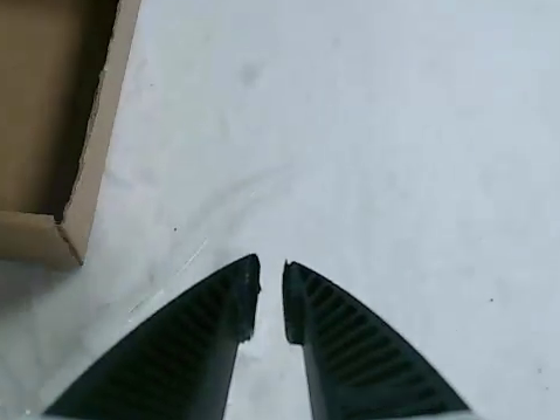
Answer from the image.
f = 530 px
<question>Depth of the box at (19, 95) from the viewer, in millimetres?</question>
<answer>250 millimetres</answer>
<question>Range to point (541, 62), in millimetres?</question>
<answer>326 millimetres</answer>
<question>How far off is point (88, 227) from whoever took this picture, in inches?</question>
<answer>9 inches</answer>
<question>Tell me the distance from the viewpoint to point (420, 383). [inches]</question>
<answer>4 inches</answer>
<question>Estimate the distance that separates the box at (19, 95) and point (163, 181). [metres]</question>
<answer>0.08 metres</answer>
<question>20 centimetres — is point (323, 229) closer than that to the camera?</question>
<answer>Nope</answer>
